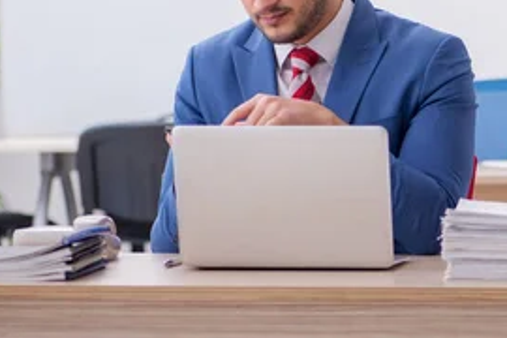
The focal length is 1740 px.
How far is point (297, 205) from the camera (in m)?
2.781
